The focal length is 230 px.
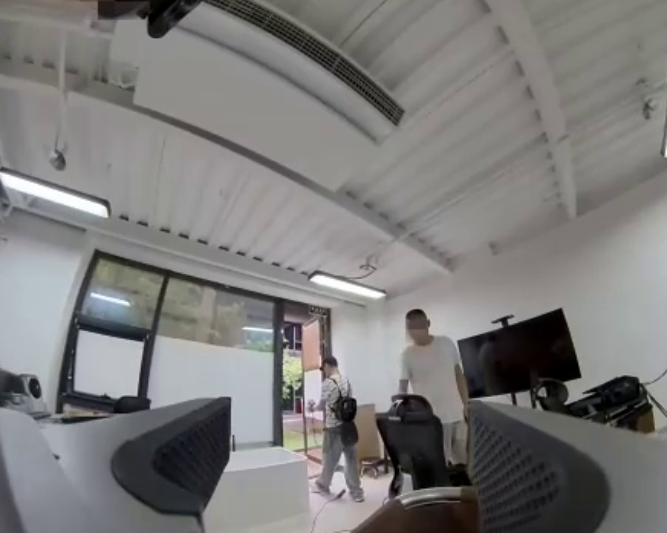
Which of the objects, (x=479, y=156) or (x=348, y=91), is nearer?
(x=348, y=91)

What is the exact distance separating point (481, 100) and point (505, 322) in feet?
7.157

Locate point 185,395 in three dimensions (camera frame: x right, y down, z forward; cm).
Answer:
(-190.4, 159.2, 243.0)

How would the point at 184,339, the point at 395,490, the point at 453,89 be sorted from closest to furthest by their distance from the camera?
the point at 395,490
the point at 453,89
the point at 184,339

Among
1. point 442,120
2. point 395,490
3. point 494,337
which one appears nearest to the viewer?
point 395,490

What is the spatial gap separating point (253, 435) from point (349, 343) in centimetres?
204.7

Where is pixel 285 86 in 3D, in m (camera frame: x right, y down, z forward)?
(-0.260, -0.931, 1.045)

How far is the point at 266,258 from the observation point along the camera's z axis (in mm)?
3071

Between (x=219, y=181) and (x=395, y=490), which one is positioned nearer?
(x=395, y=490)

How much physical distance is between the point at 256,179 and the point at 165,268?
196.3cm

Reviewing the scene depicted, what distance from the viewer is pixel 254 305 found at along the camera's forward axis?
11.213 ft

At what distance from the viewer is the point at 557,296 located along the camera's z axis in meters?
1.980

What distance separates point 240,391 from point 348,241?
2488 millimetres

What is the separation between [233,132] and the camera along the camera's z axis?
1249 millimetres

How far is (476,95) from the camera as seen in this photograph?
1.275 m

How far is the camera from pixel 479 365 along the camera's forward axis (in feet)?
7.154

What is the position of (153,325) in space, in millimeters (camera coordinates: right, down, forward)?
(-2295, 702, 2507)

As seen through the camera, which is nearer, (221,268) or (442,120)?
(442,120)

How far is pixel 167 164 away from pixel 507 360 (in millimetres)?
3783

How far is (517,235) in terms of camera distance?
2527 millimetres

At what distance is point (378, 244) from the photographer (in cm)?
283.7

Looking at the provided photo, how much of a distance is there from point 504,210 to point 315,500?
406.7cm

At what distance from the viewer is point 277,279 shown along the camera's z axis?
10.343 feet
